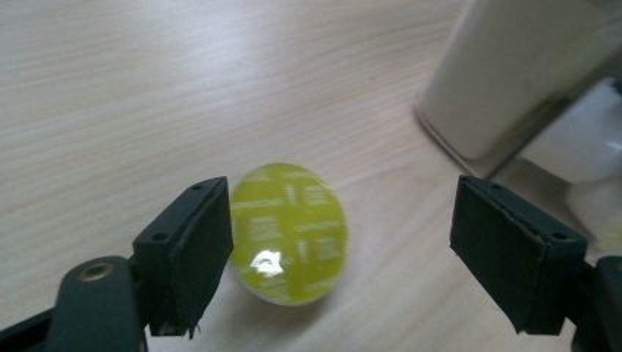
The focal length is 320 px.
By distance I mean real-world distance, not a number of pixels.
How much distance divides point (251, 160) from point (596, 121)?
0.549 ft

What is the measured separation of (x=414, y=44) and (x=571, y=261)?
0.829 ft

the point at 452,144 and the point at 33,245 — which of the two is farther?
the point at 452,144

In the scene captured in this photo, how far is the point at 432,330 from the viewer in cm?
14.3

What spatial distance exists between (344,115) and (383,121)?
0.090 ft

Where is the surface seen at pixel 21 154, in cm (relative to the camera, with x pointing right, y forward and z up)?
(-14.5, 15.8, 1.1)

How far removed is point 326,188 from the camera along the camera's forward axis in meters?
0.140

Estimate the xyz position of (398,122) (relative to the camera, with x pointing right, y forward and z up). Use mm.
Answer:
(59, 217, 37)

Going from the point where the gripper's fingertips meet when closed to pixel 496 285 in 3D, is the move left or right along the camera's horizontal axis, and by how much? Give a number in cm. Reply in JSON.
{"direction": "right", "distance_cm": 3.7}

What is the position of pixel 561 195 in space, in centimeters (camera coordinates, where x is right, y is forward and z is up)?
(16.0, 20.2, -1.2)

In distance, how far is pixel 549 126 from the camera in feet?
0.495

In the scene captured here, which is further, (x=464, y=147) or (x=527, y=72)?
(x=464, y=147)

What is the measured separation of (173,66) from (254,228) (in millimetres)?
150

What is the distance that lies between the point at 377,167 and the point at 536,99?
8.6 cm

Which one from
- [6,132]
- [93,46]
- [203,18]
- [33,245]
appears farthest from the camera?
[203,18]

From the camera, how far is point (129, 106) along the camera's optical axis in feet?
0.613

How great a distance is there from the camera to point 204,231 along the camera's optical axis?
78mm

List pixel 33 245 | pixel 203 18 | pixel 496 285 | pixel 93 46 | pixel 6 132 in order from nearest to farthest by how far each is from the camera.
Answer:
pixel 496 285 < pixel 33 245 < pixel 6 132 < pixel 93 46 < pixel 203 18

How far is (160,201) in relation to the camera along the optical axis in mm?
157

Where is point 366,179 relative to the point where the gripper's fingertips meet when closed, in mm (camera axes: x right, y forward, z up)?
(22, 72, 5)

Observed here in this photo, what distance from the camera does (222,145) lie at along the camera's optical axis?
182 millimetres

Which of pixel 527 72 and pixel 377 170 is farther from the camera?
pixel 377 170

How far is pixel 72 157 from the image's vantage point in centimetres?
16.2

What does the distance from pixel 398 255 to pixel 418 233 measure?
0.019m

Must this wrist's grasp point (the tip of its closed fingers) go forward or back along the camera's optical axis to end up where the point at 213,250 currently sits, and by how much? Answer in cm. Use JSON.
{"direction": "back", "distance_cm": 3.0}

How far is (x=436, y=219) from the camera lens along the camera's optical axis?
17.8 cm

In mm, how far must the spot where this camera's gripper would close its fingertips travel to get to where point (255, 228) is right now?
32
